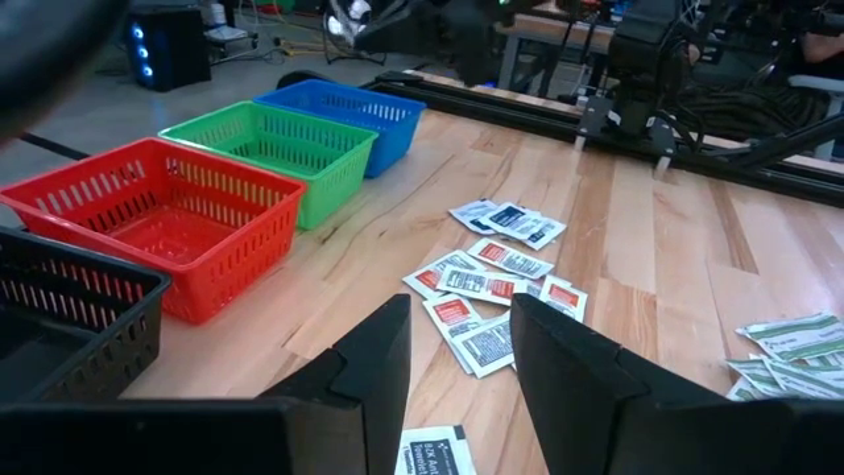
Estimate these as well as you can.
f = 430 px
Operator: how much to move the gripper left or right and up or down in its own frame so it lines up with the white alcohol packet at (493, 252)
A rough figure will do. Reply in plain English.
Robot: Shift 5 centimeters right and 7 centimeters down.
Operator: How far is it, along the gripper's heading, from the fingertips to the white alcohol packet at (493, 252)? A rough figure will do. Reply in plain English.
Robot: 23 centimeters from the fingertips.
